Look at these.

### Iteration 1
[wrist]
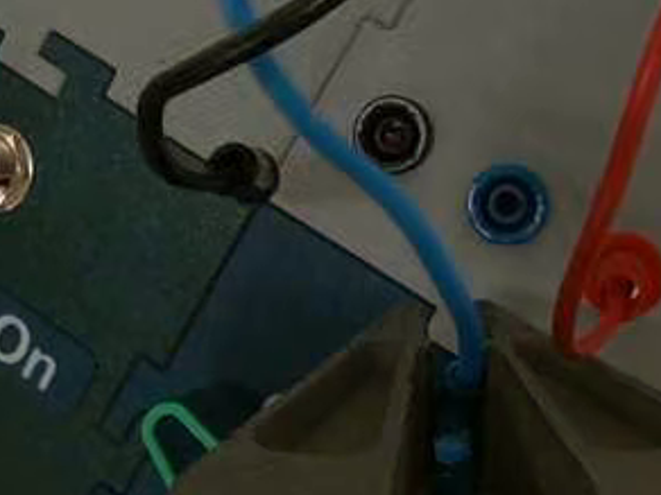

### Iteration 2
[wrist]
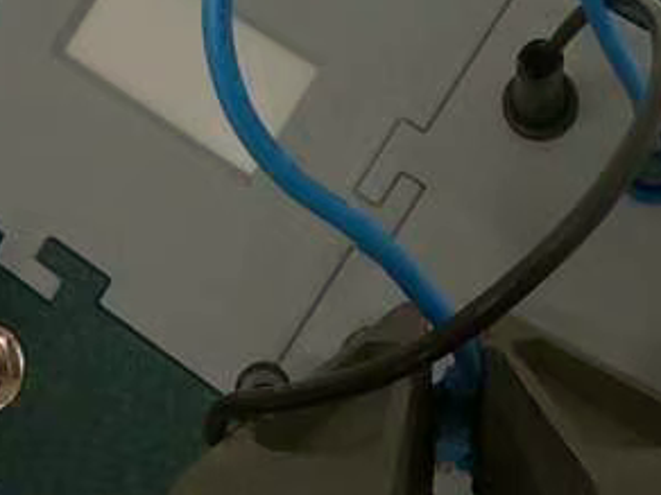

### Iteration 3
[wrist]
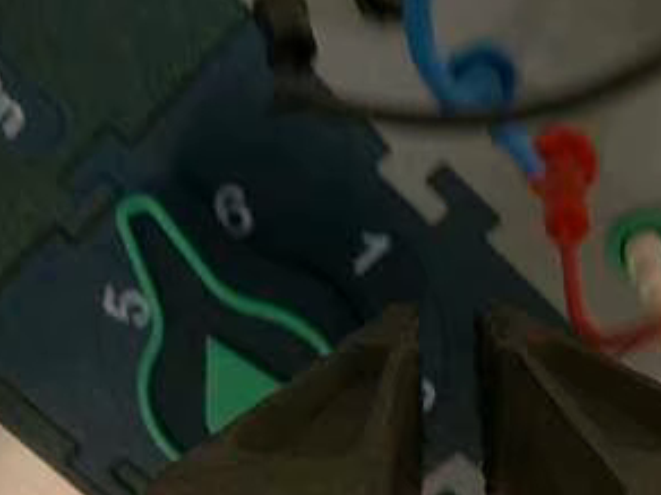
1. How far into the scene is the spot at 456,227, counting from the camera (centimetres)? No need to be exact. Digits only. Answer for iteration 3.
19
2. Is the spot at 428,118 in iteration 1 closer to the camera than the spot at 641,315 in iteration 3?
Yes
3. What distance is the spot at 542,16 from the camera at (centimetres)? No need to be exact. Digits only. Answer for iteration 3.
17
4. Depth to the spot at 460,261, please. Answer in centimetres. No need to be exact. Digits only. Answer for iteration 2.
18
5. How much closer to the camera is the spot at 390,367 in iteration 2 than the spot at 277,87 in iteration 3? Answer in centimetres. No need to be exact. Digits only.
8
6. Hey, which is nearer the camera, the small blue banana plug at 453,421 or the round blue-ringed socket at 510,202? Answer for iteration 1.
small blue banana plug
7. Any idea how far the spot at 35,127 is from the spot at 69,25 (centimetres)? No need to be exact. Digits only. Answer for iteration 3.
2
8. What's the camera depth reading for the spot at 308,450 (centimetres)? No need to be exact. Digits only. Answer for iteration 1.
9
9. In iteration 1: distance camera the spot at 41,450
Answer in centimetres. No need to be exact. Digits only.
19
